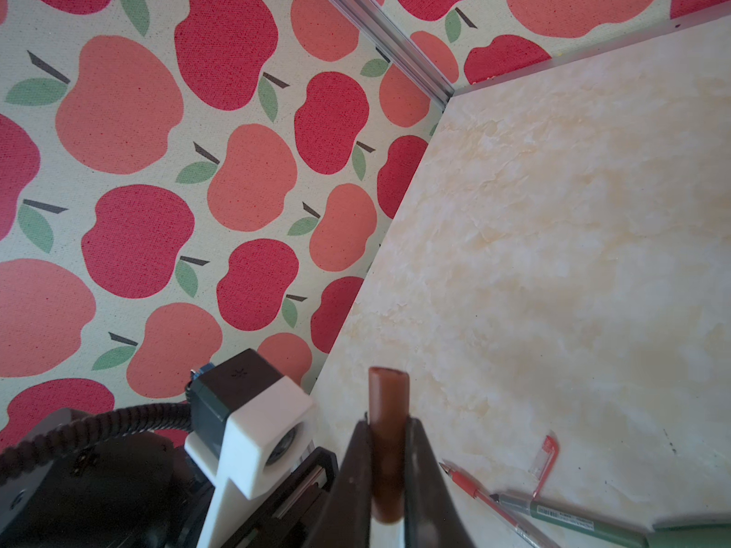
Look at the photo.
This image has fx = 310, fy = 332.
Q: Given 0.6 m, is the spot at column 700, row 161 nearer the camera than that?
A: yes
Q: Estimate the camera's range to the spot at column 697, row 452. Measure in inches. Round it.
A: It's roughly 8 in from the lens.
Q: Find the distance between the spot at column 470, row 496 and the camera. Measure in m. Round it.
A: About 0.32 m.
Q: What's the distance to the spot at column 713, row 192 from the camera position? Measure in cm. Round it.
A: It's about 23 cm away.
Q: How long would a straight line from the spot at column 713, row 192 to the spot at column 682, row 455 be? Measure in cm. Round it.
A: They're about 19 cm apart.
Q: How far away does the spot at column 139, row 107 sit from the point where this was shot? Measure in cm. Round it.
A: The camera is 49 cm from the spot at column 139, row 107.
